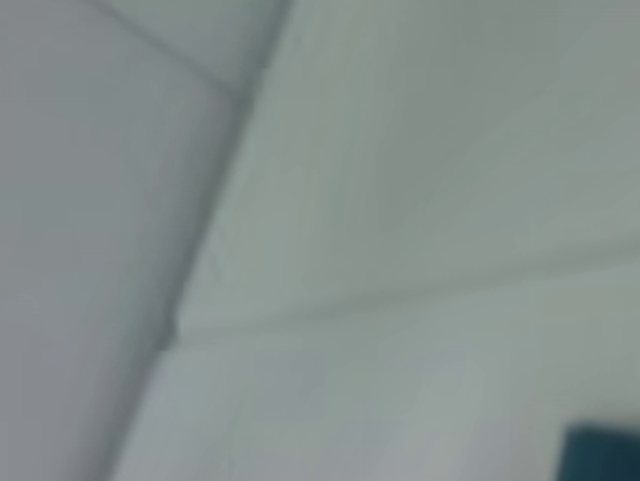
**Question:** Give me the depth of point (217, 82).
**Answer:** Depth: 107.4 centimetres.

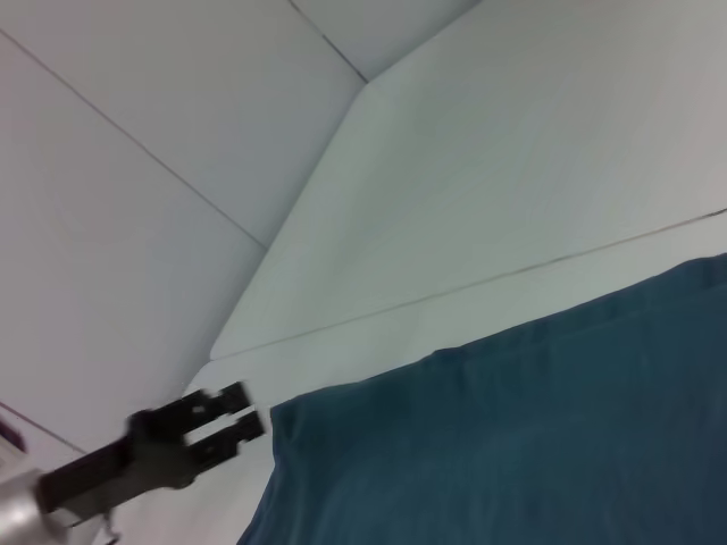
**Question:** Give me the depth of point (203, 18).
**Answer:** Depth: 106.5 centimetres.

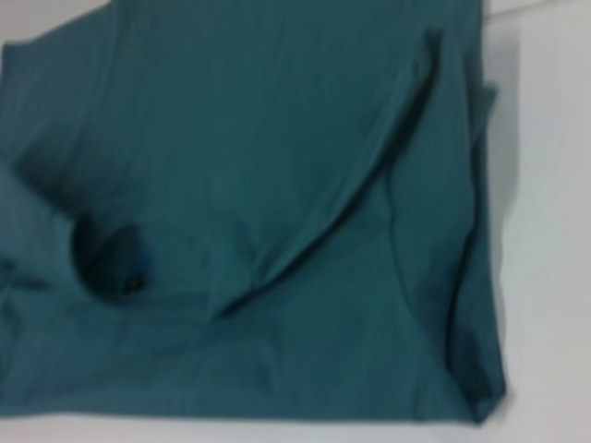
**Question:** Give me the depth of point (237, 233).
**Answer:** Depth: 38.3 centimetres.

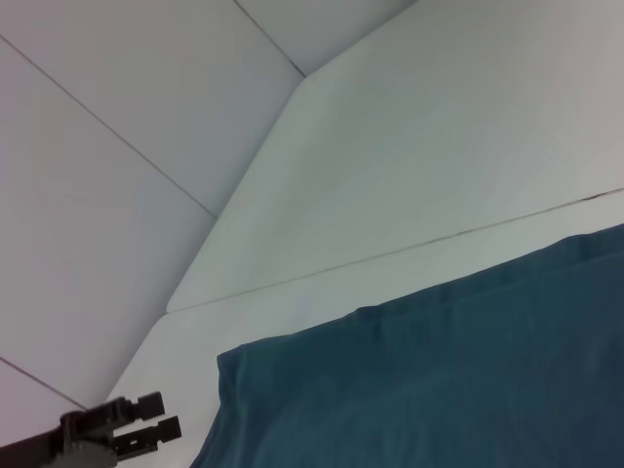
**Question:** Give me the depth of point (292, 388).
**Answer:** Depth: 53.2 centimetres.

